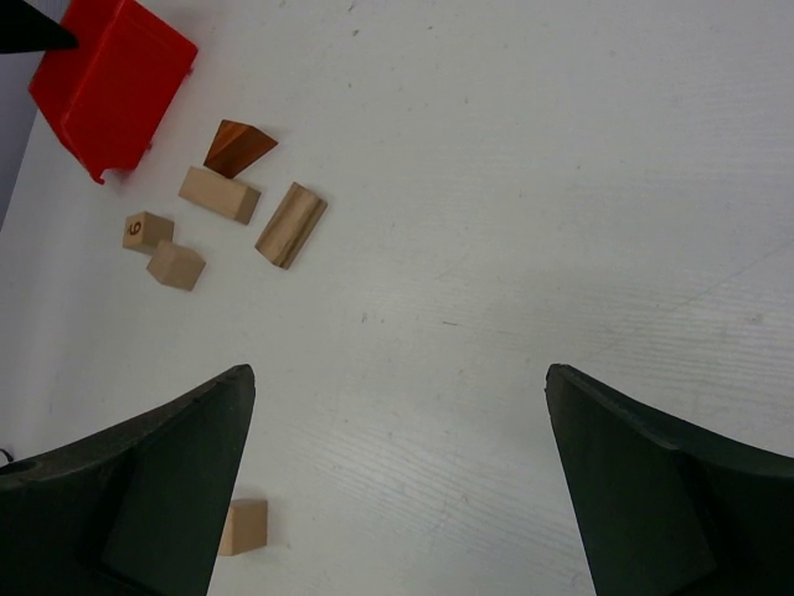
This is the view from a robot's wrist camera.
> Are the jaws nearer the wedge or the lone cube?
The lone cube.
